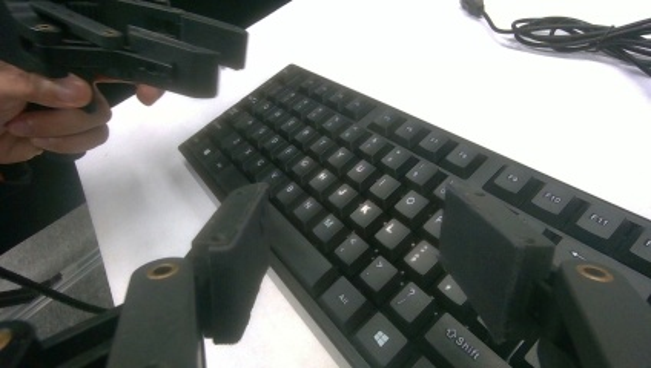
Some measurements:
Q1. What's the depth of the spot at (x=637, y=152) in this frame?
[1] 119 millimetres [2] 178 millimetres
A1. [2] 178 millimetres

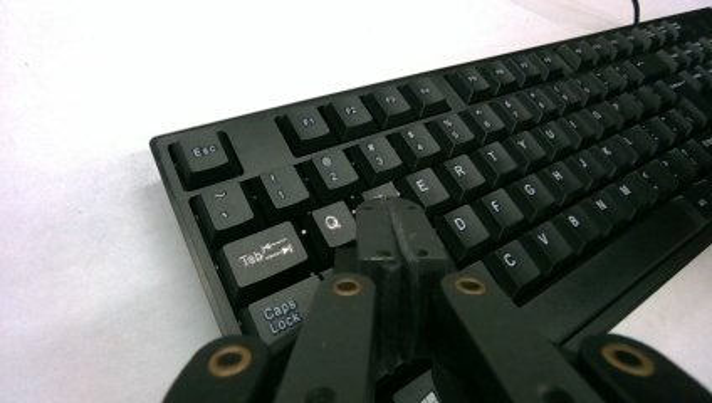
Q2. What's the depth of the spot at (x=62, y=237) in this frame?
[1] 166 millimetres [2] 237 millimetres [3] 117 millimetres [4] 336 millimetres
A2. [3] 117 millimetres

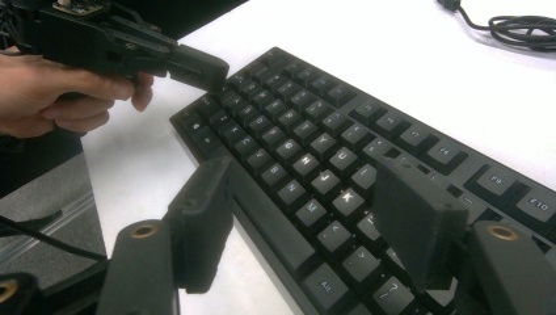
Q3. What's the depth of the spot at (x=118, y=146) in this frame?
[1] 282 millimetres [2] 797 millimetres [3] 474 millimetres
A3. [1] 282 millimetres

